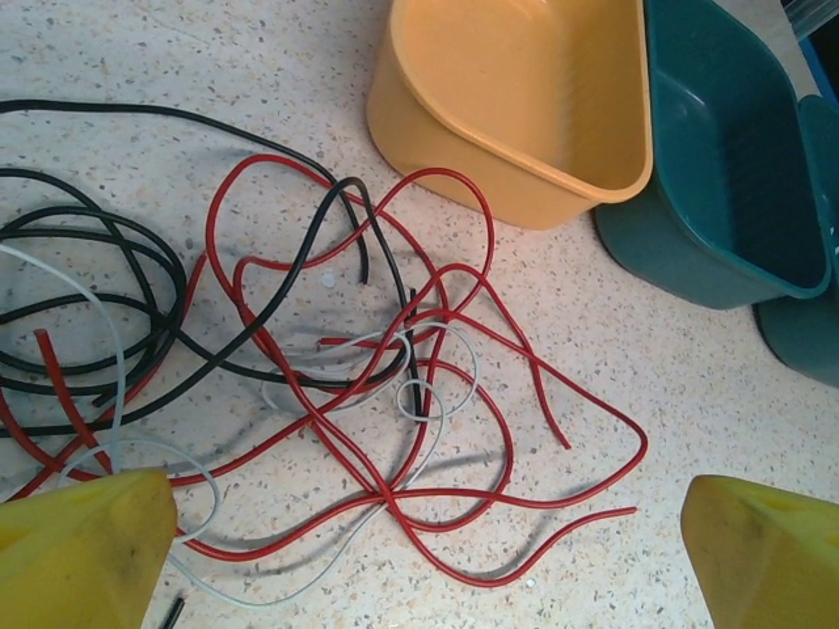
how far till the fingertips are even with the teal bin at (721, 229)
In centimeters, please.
I'd say 33.1 cm.
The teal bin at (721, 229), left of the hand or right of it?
Right, as far as I can tell.
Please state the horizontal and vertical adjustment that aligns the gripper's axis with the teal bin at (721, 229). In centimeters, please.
Aligning the claw with the teal bin at (721, 229) in the gripper's own frame takes 23.6 cm to the right and 5.2 cm down.
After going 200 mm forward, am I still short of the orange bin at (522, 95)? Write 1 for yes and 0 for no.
1
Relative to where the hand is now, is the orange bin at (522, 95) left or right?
Hmm, right.
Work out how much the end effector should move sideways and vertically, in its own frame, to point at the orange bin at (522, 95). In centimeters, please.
Go 6.5 cm to the right and 4.8 cm up.
